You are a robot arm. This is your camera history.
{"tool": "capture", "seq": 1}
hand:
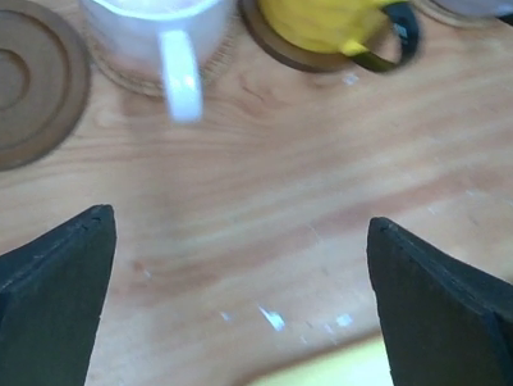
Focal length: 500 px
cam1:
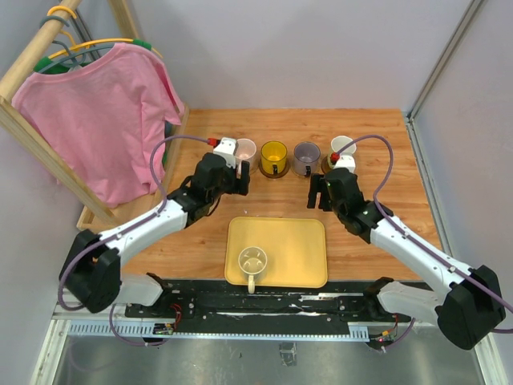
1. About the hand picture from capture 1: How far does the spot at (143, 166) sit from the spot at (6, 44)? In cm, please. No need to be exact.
11
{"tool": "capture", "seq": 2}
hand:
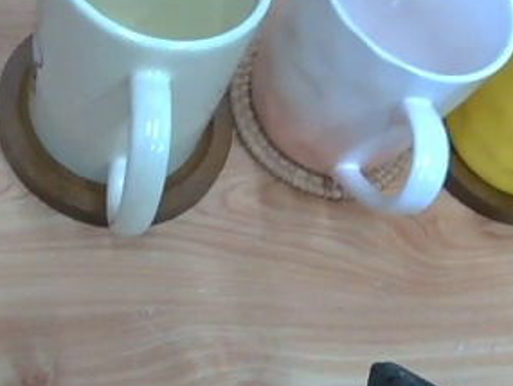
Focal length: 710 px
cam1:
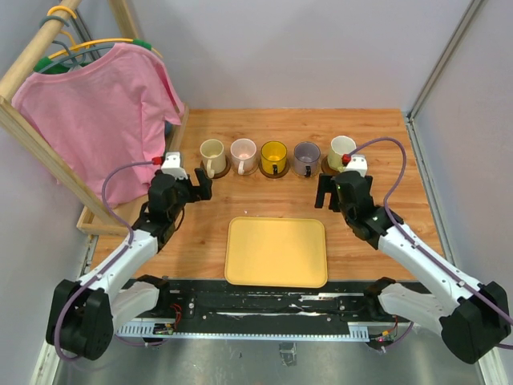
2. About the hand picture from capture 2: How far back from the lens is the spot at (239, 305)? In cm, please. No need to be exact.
31
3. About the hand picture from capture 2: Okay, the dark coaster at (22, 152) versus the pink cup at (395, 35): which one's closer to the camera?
dark coaster
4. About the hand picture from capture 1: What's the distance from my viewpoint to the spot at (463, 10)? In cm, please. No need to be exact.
33
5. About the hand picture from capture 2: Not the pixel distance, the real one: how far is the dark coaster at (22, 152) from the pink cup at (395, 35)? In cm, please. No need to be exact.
19
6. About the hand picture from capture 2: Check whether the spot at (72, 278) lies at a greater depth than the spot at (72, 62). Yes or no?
yes
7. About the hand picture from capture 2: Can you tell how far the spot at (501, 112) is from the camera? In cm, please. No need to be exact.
35
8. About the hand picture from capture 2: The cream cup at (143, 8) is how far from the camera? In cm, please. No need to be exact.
31
